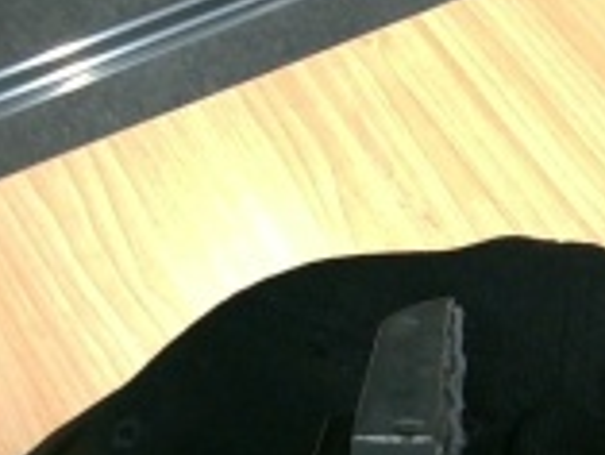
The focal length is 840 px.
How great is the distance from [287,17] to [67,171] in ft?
3.316

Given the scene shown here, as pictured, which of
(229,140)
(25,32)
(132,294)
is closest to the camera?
(132,294)

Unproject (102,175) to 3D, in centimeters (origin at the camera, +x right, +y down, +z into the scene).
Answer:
(-10.0, -2.5, 47.0)

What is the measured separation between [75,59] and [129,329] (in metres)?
1.024

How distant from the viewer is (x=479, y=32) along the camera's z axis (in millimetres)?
516

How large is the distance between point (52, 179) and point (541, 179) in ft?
0.843

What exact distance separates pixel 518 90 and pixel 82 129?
937mm

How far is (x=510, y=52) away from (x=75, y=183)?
25.7cm

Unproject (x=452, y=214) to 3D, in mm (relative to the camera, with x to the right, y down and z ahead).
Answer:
(80, -7, 443)

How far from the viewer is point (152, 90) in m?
1.358

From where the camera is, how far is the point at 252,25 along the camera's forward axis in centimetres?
142.5

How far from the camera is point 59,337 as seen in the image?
421 millimetres

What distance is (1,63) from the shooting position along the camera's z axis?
4.502ft

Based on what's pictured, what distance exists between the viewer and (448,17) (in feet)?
1.720

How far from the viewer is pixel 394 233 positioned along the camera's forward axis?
0.439 meters

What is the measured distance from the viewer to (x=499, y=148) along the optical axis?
46.5 centimetres

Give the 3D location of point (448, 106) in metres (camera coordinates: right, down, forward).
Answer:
(0.085, -0.070, 0.485)

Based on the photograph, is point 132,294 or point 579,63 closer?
point 132,294

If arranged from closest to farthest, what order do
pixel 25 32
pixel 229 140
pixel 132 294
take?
pixel 132 294
pixel 229 140
pixel 25 32

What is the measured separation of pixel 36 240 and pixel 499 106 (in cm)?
25.6

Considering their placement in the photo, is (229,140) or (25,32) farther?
(25,32)

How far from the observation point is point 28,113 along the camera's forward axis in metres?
1.333

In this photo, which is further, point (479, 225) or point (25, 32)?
point (25, 32)
